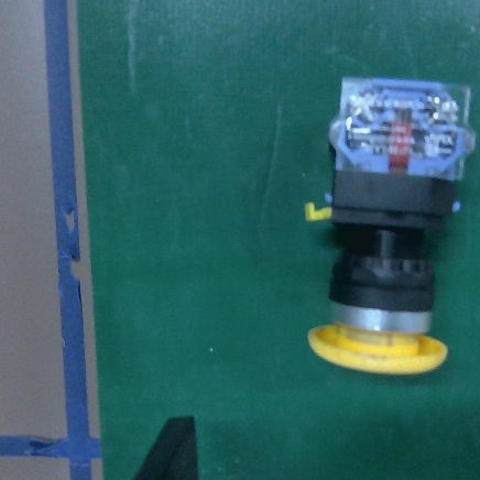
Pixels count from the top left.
<question>Teleop check: in the wrist view, should I jog up or down to line up with the yellow cap at (375,351), and how far? Roughly is fine. Use a full sentence.</question>
<answer>Measured in the wrist cam image, the yellow cap at (375,351)'s vertical distance from the end effector's aim line is 3 centimeters up.</answer>
